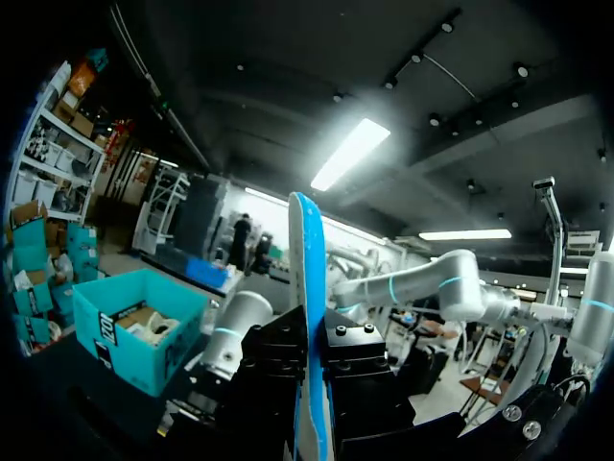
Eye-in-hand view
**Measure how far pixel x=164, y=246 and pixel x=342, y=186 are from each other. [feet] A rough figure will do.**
roughly 11 ft

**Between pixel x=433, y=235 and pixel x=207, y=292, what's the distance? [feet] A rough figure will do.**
roughly 14 ft

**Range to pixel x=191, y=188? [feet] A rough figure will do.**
roughly 5 ft

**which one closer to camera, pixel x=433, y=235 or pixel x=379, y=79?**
pixel x=379, y=79

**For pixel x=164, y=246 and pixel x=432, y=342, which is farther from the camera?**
pixel x=432, y=342

